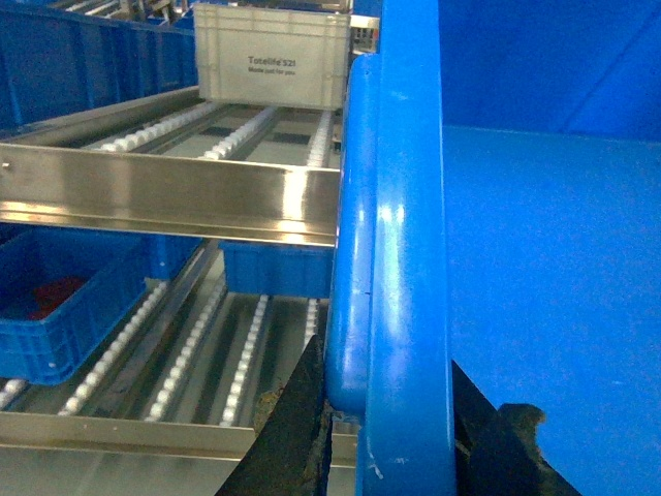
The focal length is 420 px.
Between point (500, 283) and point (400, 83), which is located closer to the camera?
point (400, 83)

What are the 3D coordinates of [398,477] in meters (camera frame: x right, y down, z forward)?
(0.009, 0.034, 0.064)

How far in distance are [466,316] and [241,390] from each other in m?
0.800

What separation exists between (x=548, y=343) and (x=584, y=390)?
30 mm

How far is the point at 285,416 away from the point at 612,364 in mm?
236

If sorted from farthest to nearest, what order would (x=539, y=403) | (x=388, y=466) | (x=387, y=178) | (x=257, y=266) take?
1. (x=257, y=266)
2. (x=539, y=403)
3. (x=387, y=178)
4. (x=388, y=466)

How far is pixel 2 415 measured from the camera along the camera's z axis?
80.6 cm

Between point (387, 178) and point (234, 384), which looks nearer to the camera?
point (387, 178)

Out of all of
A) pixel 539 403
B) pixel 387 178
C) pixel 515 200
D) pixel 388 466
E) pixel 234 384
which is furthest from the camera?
pixel 234 384

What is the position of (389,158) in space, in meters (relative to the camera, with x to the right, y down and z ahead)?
(0.010, -0.021, 0.089)

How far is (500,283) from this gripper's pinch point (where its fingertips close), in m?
0.179

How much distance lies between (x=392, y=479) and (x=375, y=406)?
0.011m

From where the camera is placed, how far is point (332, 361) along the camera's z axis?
0.078 m

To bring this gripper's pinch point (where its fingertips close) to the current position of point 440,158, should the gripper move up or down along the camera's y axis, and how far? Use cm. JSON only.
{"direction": "up", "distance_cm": 4.5}

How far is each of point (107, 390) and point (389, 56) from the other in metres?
0.998

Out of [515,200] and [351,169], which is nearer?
[351,169]

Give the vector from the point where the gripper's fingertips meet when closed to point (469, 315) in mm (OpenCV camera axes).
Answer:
(66, 12, 144)

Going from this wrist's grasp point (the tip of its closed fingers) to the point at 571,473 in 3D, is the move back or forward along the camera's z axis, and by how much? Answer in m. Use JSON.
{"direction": "forward", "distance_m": 0.109}

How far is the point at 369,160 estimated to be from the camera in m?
0.091

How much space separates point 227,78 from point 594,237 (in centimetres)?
108.3

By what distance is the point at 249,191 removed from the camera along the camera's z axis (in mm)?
510

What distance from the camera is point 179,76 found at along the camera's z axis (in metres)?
1.198

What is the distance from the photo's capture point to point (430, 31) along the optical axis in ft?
0.346

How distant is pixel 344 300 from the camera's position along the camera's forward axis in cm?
8.2

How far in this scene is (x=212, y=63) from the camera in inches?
43.57

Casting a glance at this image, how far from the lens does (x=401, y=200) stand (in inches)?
3.36

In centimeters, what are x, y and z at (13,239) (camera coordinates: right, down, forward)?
(-85.6, -4.6, 108.8)
